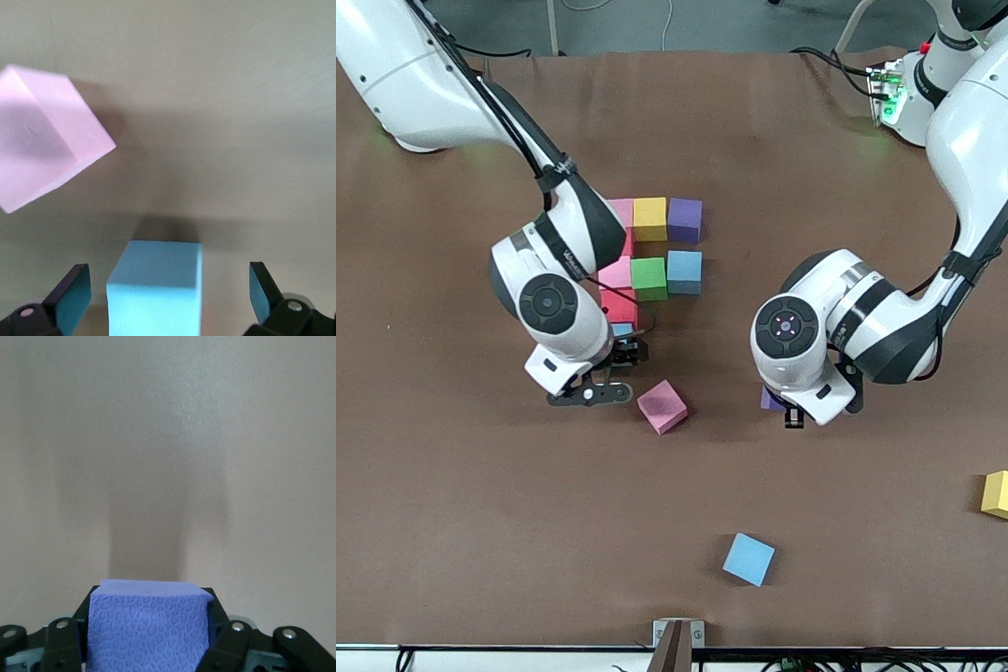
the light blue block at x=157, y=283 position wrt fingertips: 1 centimetre left, 1 centimetre down and 0 centimetres back
